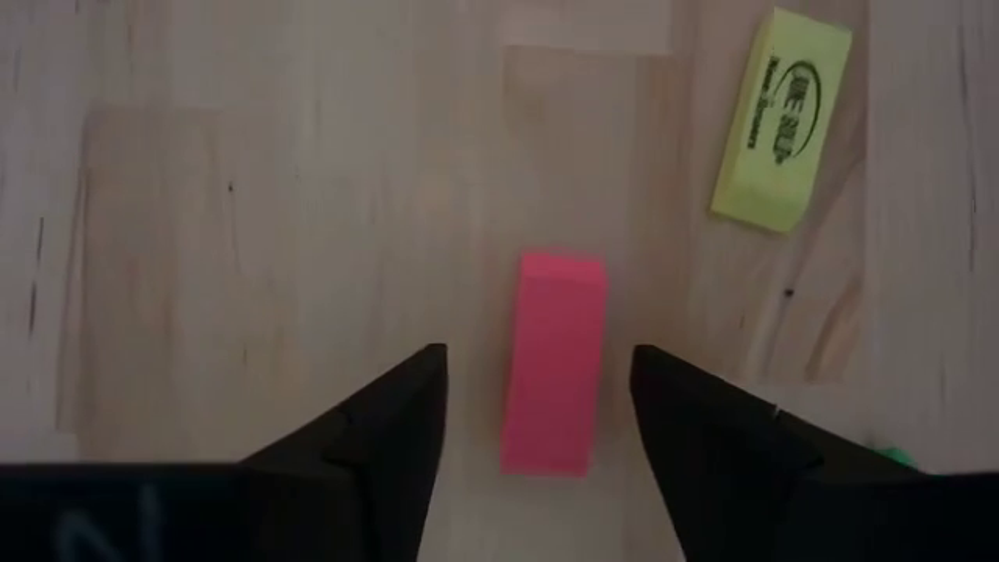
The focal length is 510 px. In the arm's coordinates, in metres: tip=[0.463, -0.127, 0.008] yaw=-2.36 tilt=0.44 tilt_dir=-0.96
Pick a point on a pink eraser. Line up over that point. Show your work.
Pink eraser: at (556, 362)
Where the gripper would land: (548, 373)
Offset right in the picture: about 0.002 m
Offset up in the picture: about 0.002 m
Picture right, in the arm's axes = (cos(yaw), sin(yaw)) = (cos(-2.36), sin(-2.36)) = (-0.710, -0.704)
Picture up, in the arm's axes = (-sin(yaw), cos(yaw)) = (0.704, -0.710)
Move = offset right * picture right + offset up * picture up = 0.002 * (-0.710, -0.704) + 0.002 * (0.704, -0.710) = (0.000, -0.003) m
Target = tip + move = (0.463, -0.127) + (0.000, -0.003) = (0.463, -0.130) m
Length of the move = sqrt(0.000^2 + (-0.003)^2) = 0.003 m
Lined up before moving (within 0.02 m)? 0.003 < 0.02, so yes
